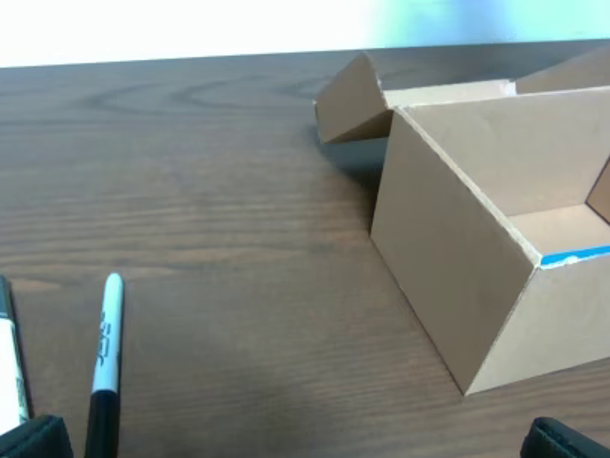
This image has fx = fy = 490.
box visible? Yes
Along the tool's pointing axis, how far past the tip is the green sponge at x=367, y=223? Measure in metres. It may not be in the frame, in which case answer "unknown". unknown
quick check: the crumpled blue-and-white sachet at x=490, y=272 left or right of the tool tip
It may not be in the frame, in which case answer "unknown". unknown
